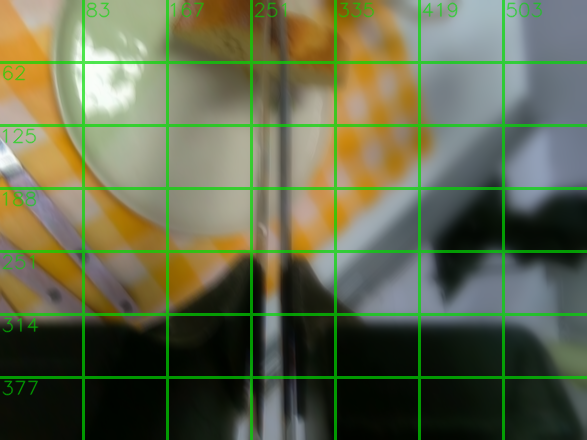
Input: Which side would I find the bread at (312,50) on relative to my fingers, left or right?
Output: My answer: right.
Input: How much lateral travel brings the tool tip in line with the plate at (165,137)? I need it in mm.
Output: Close to 77 millimeters left.
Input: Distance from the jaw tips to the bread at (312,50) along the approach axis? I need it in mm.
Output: Still 121 millimeters.
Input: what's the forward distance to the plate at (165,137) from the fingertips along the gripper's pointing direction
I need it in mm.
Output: 116 millimeters or so.
